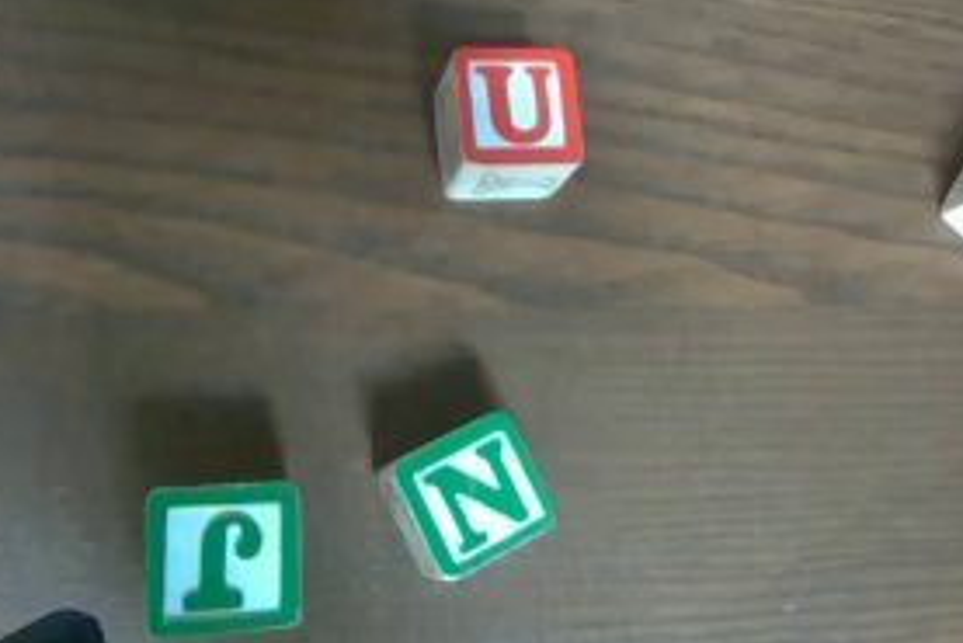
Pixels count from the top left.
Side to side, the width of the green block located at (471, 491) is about 3.3 cm.
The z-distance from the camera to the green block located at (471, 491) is 25.2 cm.
